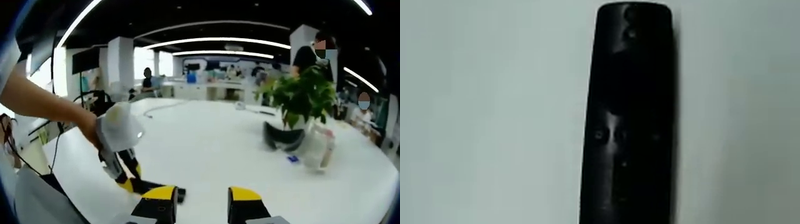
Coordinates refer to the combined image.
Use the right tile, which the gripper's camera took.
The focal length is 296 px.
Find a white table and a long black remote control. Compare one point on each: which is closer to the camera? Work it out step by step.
White table: pixel (417, 111), depth ≈ 15.1 cm
Long black remote control: pixel (625, 165), depth ≈ 11.3 cm
Comparison: 11.3 < 15.1
Closer: long black remote control
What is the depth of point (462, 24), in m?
0.163
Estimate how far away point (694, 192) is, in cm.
13.6
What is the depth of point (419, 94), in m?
0.153
